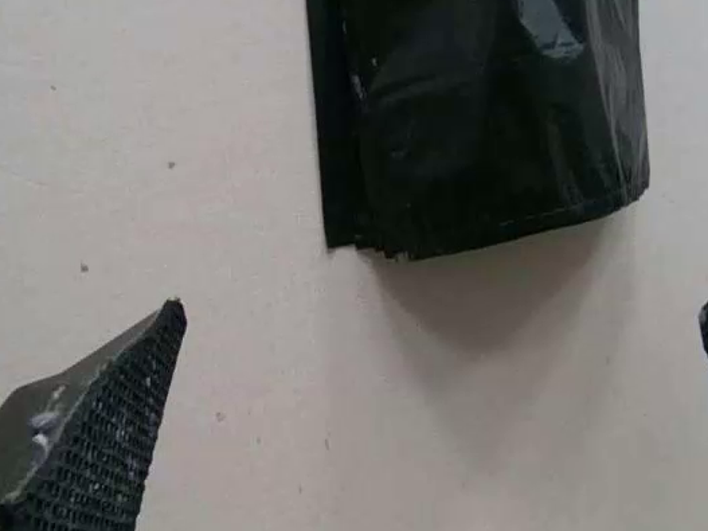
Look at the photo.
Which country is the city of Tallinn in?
Estonia

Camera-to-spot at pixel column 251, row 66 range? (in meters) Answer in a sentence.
The image puts the spot at pixel column 251, row 66 at a depth of 0.465 m.

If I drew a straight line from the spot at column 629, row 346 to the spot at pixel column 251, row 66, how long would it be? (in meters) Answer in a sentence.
Measured point to point, the spot at column 629, row 346 and the spot at pixel column 251, row 66 are 0.408 m apart.

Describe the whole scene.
A pale, slightly speckled surface fills most of the view, with a glossy black plastic bundle at the top casting a soft shadow. A dark gripper finger with a textured pad reaches in from the lower left, and a bit of another dark tip shows at the right edge.

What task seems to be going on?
Possibly picking up an object

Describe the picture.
A shiny black plastic item, like a roll or folded bundle, lies on a pale surface with dark gripper fingers at the edges of the view.

